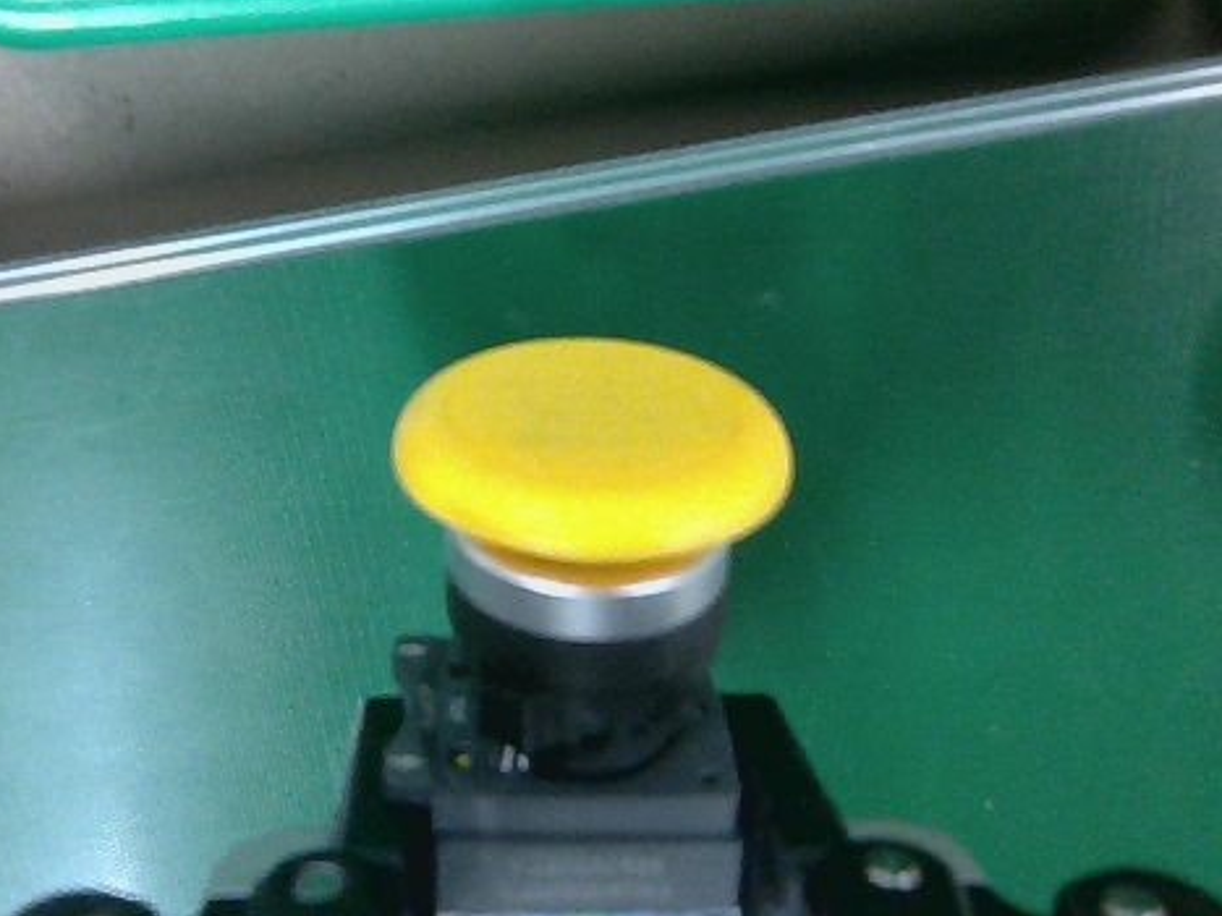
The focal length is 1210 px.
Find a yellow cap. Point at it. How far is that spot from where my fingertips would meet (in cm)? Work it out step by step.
Where the fingertips would meet: pixel (568, 779), depth ≈ 16.0 cm
Yellow cap: pixel (584, 451), depth ≈ 13.1 cm
Ahead = object depth - fingertip depth = 13.1 - 16.0 = -2.9 cm
Right of the fingertips ≈ 0.0 cm
Down from the fingertips ≈ -4.6 cm
Straight-line distance = sqrt(ahead^2 + right^2 + down^2) = sqrt((-2.9)^2 + 0.0^2 + (-4.6)^2) = 5.4 cm
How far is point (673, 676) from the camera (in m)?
0.13
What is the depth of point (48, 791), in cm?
19.3
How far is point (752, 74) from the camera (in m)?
0.23
